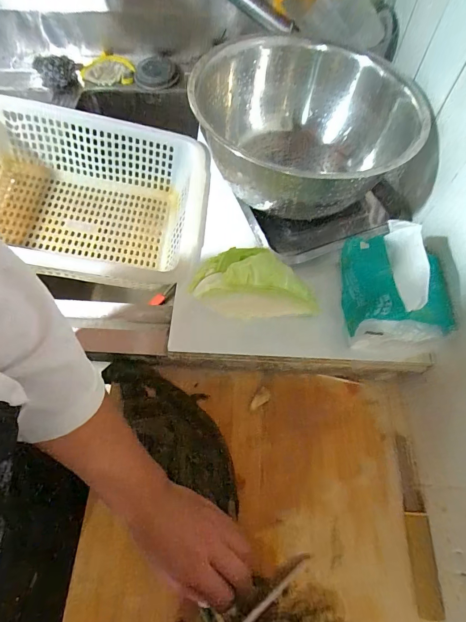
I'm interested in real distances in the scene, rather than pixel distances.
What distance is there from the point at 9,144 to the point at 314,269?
19.40 inches

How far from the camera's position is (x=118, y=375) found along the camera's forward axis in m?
0.47

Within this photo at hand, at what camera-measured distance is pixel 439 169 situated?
0.41 metres

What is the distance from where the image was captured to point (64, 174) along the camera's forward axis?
579 millimetres

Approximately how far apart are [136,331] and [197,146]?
301 mm

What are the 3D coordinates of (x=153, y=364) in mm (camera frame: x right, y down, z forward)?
(-106, 71, 474)

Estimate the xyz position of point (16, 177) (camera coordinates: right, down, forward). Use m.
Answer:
(-0.344, -0.212, 0.565)

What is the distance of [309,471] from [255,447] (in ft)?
0.23

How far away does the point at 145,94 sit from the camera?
0.69 m

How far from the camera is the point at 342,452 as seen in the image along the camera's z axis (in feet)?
1.45

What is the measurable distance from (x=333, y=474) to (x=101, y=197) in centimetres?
53.1

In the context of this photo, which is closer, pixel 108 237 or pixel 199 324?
pixel 199 324

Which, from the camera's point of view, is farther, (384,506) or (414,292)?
(384,506)

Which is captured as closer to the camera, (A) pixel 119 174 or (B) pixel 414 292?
(B) pixel 414 292

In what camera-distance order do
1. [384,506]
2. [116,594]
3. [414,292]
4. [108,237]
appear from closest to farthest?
[414,292] < [116,594] < [384,506] < [108,237]

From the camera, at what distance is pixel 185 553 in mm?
332

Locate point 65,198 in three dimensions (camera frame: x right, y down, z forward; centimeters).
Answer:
(-26.7, -17.9, 56.7)

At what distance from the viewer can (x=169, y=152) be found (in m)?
0.55

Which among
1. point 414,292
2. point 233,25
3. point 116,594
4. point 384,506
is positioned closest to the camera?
point 414,292

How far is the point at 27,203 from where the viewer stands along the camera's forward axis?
0.55 metres

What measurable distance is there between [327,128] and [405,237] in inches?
9.10

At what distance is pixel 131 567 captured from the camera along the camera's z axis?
384mm

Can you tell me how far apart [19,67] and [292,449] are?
2.797 feet
